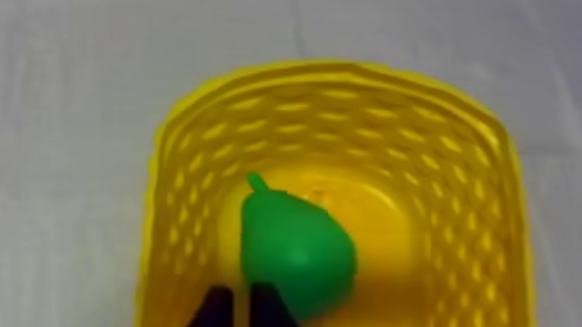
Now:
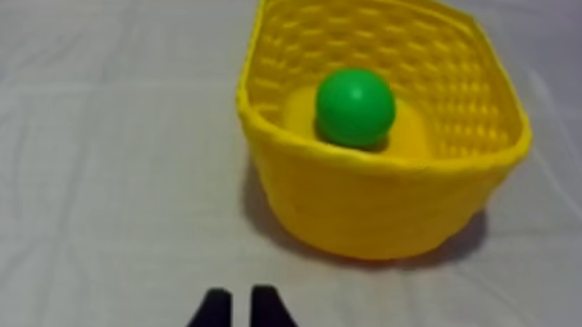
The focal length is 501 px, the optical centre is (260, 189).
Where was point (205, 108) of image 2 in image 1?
[116, 230]
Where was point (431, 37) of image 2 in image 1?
[436, 130]
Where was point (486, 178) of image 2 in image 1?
out of view
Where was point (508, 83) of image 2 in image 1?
[530, 310]
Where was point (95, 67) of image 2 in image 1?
out of view
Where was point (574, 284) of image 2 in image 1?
out of view
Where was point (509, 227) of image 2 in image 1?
out of view
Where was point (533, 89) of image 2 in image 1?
[563, 119]
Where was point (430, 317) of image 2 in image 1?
out of view
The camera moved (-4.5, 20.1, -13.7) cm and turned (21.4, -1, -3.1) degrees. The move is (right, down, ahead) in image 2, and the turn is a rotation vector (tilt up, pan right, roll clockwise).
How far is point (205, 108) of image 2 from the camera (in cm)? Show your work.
In image 1: (116, 230)
Lens distortion: small
Without the rotation = (116, 230) rotated by (-21.4, 1, 3.1) degrees = (103, 424)
Parallax in y = 424 - 108 = 316 px
Pixels from centre = 424 - 189 = 235 px
Depth = (focal length * move down - pixels from centre * move ahead) / parallax = (501 * 20.1 - 235 * (-13.7)) / 316 = (10070.1 - (-3219.5)) / 316 = 13289.6 / 316 = 42.1 cm
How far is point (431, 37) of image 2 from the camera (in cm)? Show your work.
In image 1: (436, 130)
Lens distortion: too large to triangulate
Estimated depth: about 39.6 cm
